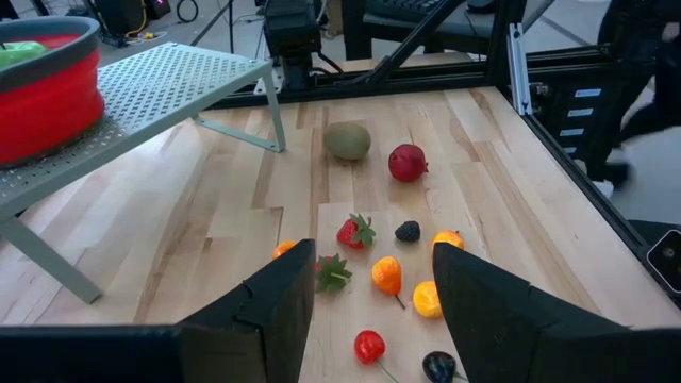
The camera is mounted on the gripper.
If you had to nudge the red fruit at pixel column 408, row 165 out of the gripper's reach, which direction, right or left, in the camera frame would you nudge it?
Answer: Right.
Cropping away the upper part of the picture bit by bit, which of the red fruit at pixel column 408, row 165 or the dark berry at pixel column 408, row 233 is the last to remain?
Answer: The dark berry.
